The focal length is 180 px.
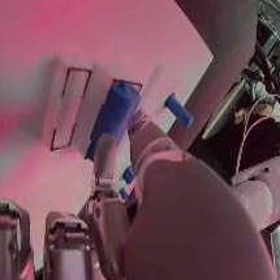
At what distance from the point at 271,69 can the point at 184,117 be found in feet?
2.424

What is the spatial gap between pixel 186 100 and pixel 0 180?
31.3 cm

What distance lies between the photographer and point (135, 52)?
6.07 inches

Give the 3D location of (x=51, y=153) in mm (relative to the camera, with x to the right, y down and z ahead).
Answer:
(-76, 6, 140)

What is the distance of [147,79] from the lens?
0.193m

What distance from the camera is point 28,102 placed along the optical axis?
9.9 centimetres

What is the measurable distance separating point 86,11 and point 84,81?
0.036 m

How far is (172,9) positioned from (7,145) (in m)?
0.165

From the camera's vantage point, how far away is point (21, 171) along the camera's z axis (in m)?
0.121

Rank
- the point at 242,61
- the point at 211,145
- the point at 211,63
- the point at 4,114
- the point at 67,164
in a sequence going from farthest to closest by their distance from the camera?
the point at 211,145, the point at 242,61, the point at 211,63, the point at 67,164, the point at 4,114

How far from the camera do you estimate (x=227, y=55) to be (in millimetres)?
363

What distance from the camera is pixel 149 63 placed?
17.7cm

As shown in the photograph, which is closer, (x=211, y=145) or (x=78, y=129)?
(x=78, y=129)

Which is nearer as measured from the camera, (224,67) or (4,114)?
(4,114)

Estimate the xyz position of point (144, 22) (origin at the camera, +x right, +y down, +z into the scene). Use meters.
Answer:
(0.004, -0.079, 0.140)

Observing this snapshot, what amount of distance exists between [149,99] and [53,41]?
138 millimetres

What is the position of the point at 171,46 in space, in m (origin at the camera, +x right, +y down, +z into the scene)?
(0.034, -0.084, 0.188)

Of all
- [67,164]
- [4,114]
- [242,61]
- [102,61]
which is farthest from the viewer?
[242,61]

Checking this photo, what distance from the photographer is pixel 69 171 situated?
0.177 metres

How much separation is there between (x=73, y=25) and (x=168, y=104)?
16.5 centimetres

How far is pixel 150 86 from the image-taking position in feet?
0.668

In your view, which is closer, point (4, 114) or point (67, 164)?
point (4, 114)

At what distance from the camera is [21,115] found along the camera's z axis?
0.099m
